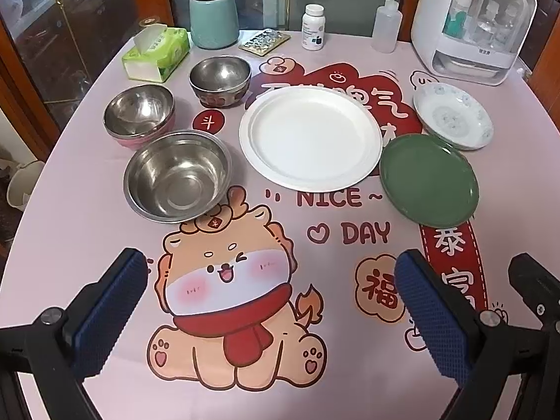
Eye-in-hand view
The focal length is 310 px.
Measured across, the white plate at 312,140 comes to 9.0 inches.
In camera coordinates, the white plate at 312,140 has a depth of 19.3 inches.
The teal jar appears at a camera distance of 23.0 inches.
